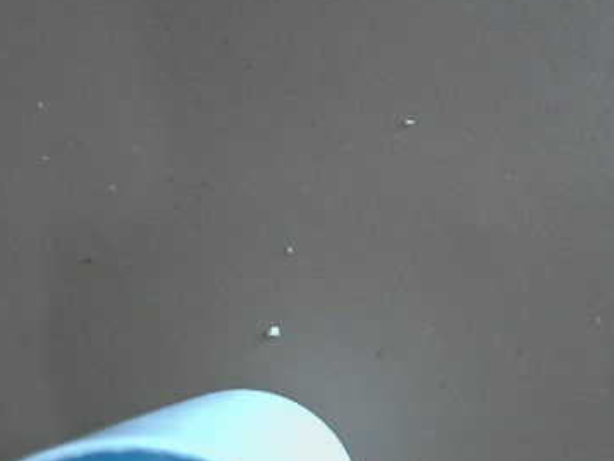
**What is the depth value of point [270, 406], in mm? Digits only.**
190

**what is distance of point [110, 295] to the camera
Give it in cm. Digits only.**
20.3

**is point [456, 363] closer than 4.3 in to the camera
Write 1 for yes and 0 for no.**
0

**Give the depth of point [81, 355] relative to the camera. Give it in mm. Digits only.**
204

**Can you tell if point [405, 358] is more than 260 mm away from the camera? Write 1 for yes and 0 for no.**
0

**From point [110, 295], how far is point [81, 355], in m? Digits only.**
0.017

